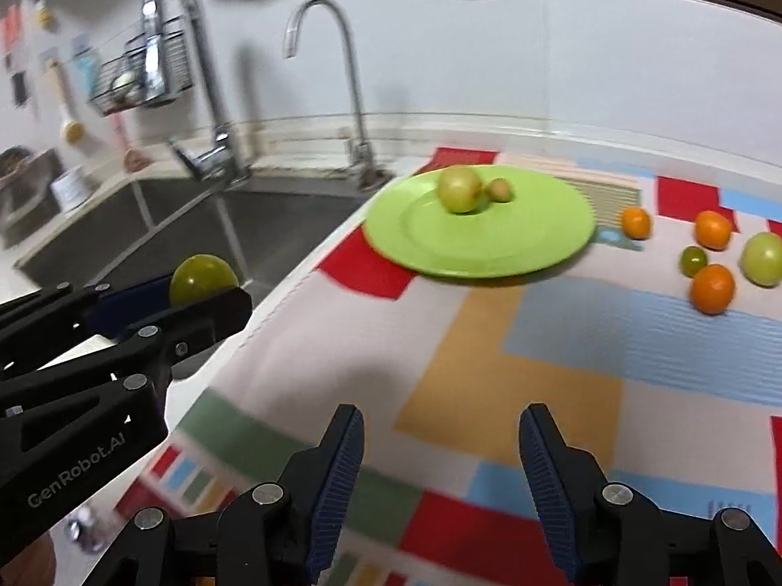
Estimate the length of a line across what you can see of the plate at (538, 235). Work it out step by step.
Real size: about 21.9 cm
Edges: (364, 221), (594, 221)
Apparent size = 594 - 364 = 230 px
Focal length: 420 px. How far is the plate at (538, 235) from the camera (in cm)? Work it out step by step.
Depth = focal length * real size / apparent size = 420 * 21.9 / 230 = 40.0 cm
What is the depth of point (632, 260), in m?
0.354
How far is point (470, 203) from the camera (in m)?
0.406
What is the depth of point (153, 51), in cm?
32.0
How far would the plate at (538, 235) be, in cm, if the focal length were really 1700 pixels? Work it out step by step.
Depth = focal length * real size / apparent size = 1700 * 21.9 / 230 = 161.9 cm
